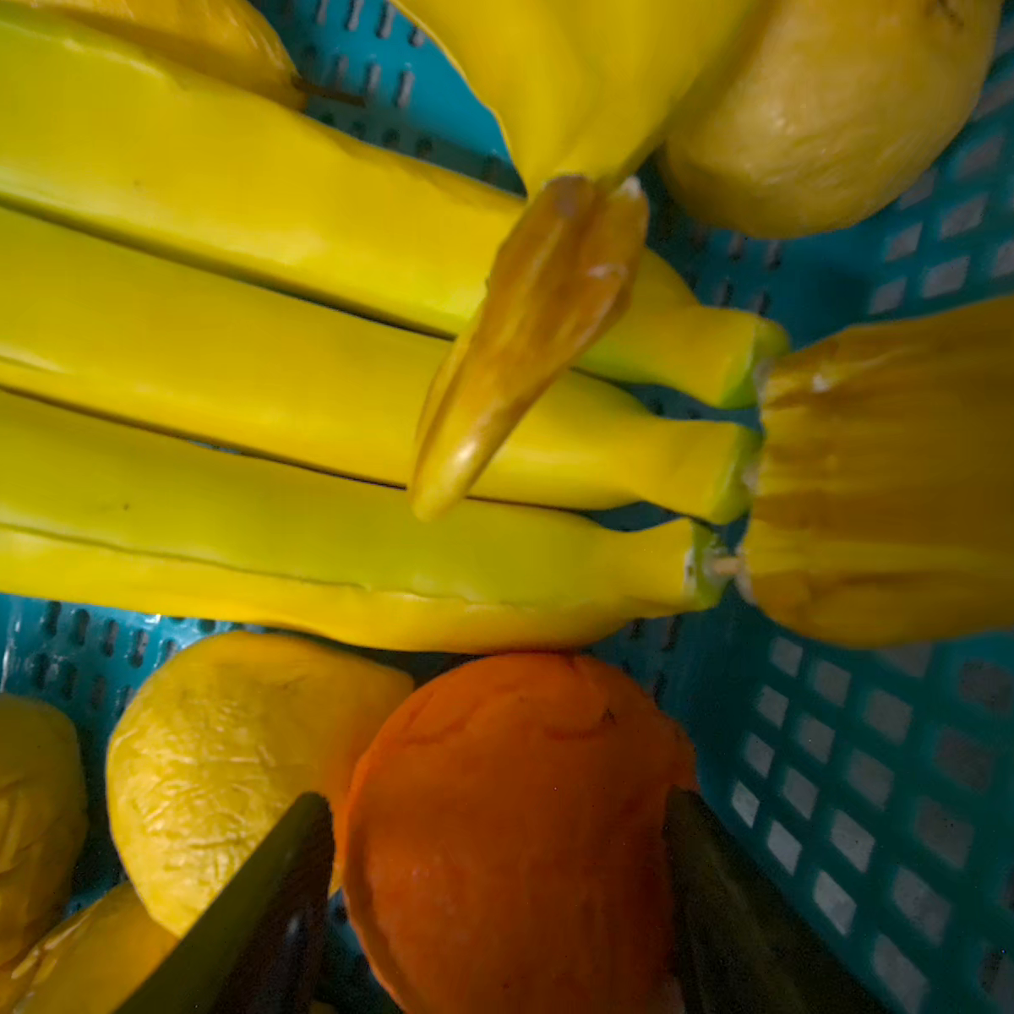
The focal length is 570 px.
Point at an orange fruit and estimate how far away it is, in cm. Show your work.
Position in the image: (520, 877)
Opposite edges: (337, 833), (662, 833)
Size in pixels = 662 - 337 = 325 px
Actual size: about 5.0 cm
Distance = focal length * actual size / size in pixels = 570 * 5.0 / 325 = 8.8 cm
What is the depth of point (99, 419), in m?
0.102
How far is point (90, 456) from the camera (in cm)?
9.7
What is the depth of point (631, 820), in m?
0.087
